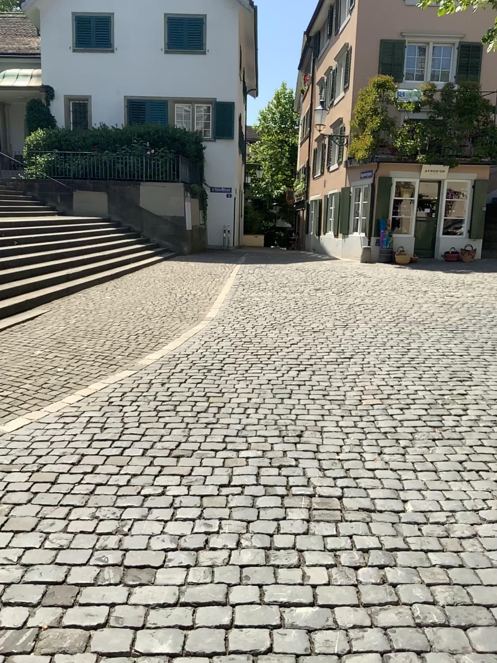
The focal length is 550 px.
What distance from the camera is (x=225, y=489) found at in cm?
320

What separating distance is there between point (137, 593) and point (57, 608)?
1.06 ft

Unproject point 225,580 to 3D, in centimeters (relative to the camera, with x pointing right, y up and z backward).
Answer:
(-11, -110, -242)

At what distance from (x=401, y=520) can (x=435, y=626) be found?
2.50 ft

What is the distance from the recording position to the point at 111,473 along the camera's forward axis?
335 cm

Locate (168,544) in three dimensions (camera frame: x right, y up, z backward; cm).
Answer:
(-40, -104, -269)

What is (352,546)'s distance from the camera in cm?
267

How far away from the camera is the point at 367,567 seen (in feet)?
8.25

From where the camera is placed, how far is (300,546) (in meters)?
2.66

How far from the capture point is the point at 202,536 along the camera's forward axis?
2756 mm

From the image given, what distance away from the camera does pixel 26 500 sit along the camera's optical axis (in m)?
3.10

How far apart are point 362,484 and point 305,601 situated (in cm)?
108

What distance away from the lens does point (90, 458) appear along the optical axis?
11.6 ft

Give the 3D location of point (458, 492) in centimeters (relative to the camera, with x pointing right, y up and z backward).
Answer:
(120, -94, -318)

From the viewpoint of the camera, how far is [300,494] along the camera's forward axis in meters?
3.15
